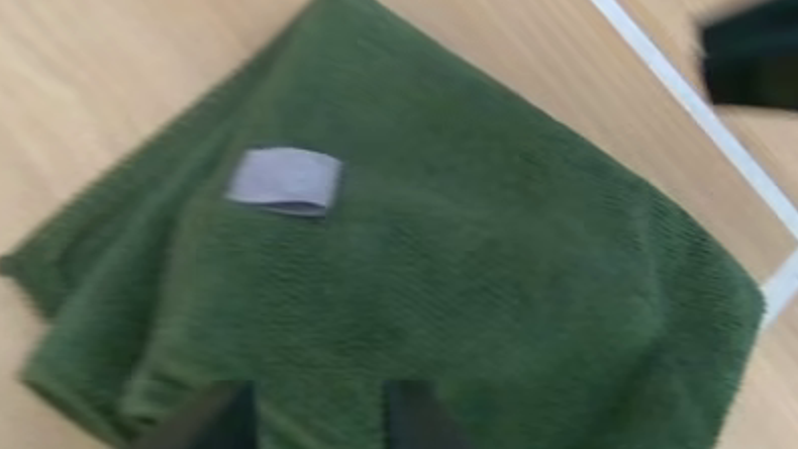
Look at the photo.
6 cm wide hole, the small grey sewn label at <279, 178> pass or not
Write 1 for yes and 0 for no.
1

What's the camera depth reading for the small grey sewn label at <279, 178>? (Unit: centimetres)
24.6 cm

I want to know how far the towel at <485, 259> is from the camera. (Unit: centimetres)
25.7 cm

